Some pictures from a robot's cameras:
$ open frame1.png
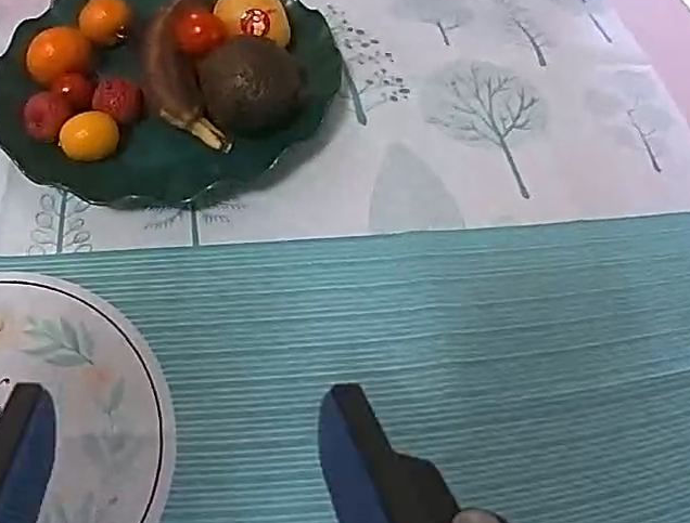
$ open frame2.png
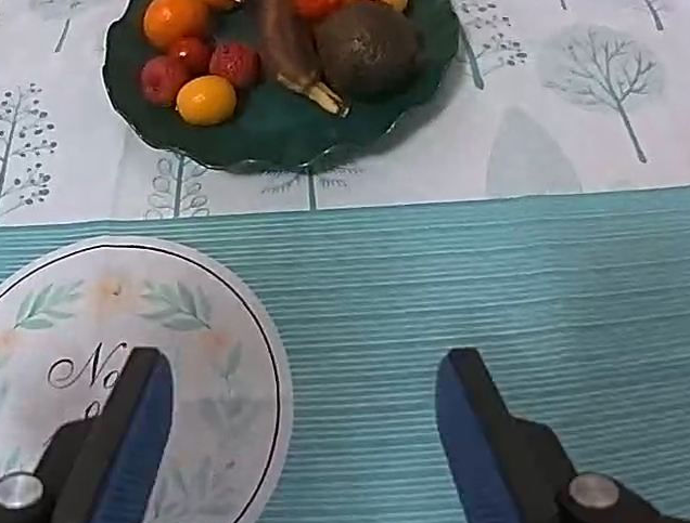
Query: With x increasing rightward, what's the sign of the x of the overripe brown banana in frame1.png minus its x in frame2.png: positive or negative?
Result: Negative
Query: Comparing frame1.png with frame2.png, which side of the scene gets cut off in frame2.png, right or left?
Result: Right
